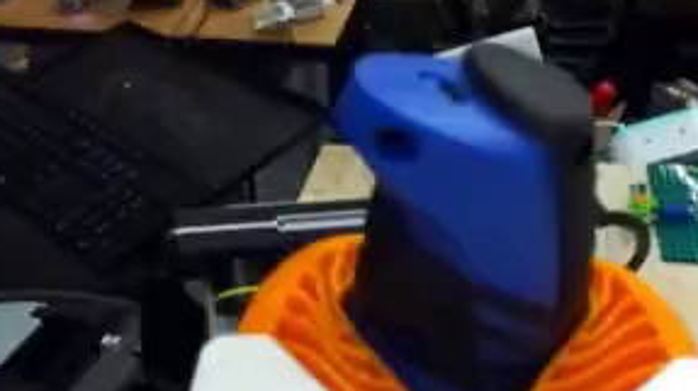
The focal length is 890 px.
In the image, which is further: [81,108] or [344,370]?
[81,108]

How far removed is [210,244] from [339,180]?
1.999 ft

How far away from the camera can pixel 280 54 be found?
1.46m

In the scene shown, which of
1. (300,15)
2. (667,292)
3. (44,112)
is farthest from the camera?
(300,15)

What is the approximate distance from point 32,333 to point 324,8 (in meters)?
1.20

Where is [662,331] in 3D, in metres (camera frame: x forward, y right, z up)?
(0.156, 0.057, -0.025)

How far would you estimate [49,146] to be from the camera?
0.95 m

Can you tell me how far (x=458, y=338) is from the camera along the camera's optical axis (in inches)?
6.43

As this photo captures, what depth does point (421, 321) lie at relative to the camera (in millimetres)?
165

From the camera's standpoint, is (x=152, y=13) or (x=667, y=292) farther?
(x=152, y=13)

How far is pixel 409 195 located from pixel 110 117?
88.6cm

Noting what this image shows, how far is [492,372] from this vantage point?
164mm

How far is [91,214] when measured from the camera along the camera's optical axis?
836 millimetres

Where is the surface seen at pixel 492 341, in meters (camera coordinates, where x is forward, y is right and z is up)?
(0.162, 0.027, -0.027)

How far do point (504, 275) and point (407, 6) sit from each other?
2885 millimetres

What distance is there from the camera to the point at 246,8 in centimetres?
156.7

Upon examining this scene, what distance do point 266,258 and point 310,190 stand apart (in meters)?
0.59

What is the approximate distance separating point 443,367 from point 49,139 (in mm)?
861

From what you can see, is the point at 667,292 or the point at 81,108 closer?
the point at 667,292

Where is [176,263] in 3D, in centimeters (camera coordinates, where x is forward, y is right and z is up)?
(28.6, -5.3, -2.2)

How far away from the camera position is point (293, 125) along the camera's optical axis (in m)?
0.95

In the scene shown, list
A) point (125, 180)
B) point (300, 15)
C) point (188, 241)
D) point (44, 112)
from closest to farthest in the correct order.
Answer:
point (188, 241) → point (125, 180) → point (44, 112) → point (300, 15)

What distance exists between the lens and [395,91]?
152 mm
